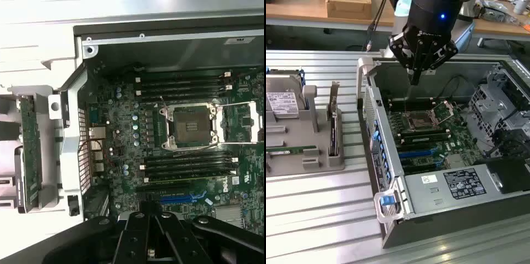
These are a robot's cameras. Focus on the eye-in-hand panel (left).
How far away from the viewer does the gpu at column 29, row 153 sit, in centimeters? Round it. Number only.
31
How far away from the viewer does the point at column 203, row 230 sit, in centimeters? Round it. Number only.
10
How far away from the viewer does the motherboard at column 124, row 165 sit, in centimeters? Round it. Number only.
34
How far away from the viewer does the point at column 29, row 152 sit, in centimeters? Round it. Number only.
31
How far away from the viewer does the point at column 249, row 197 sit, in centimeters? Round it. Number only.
35
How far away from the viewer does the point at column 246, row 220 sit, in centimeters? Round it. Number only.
35
